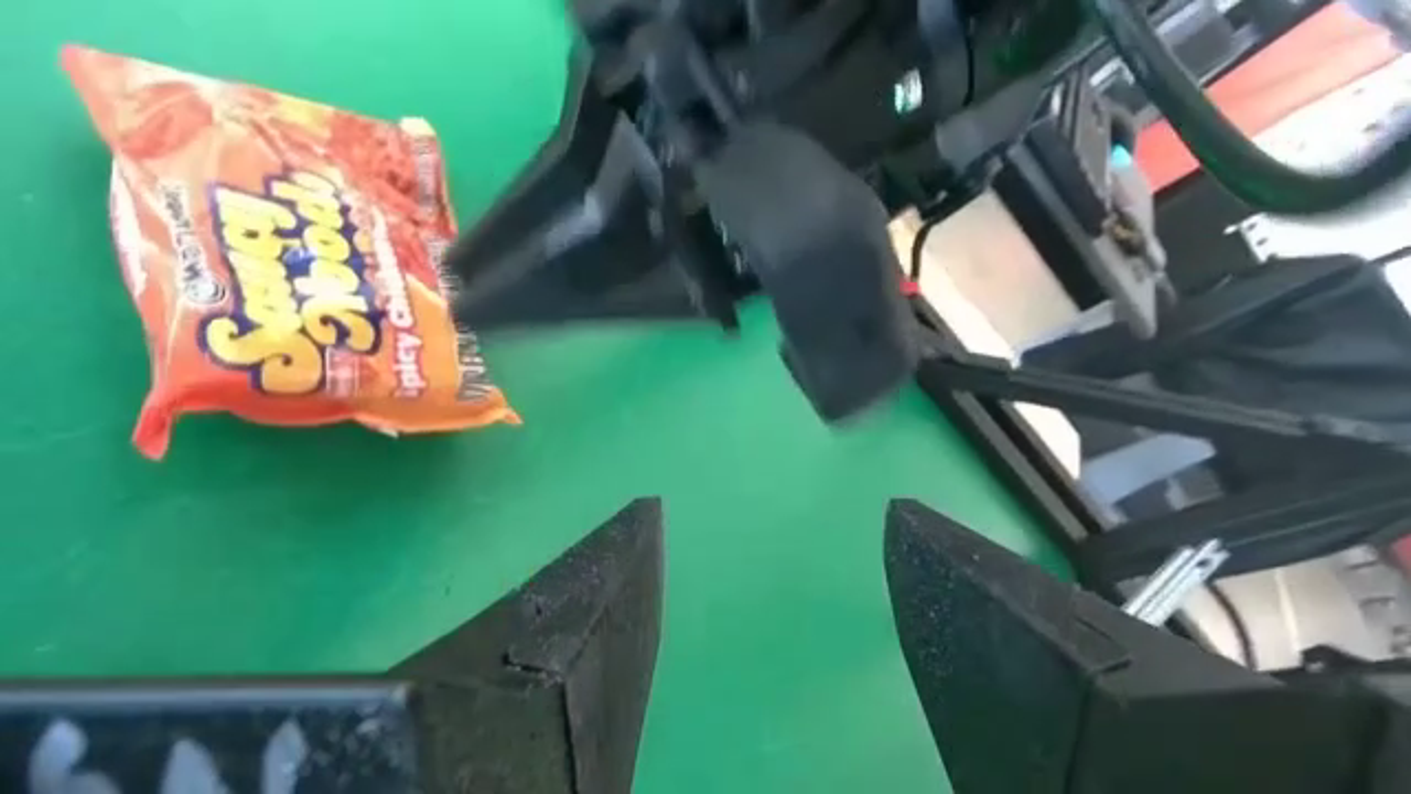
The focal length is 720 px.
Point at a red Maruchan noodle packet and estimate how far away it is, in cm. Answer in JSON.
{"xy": [281, 206], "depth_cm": 23.0}
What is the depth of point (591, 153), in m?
0.216
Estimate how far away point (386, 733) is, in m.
0.036
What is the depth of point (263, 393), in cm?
20.4
